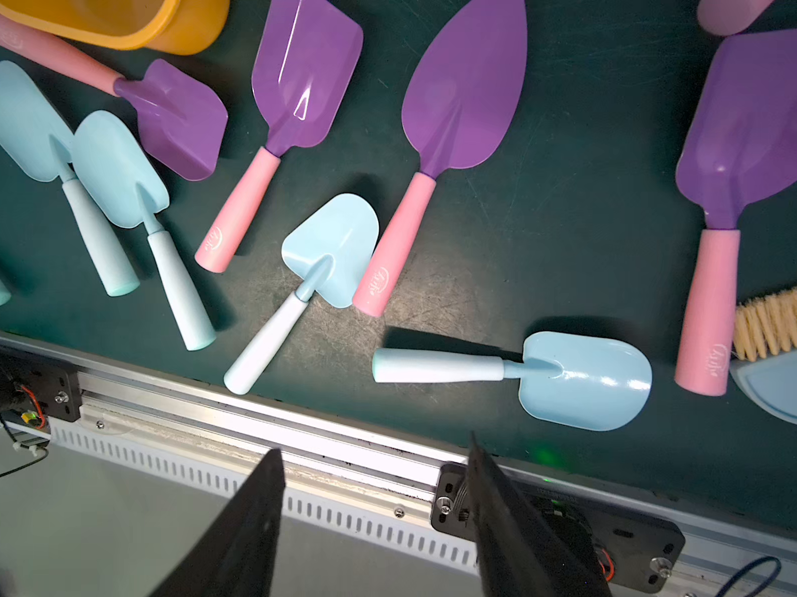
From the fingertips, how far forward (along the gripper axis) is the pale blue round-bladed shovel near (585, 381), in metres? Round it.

around 0.13m

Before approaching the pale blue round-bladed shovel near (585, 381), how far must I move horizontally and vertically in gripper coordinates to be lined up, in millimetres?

158mm to the right, 83mm down

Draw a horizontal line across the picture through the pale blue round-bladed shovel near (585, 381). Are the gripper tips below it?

yes

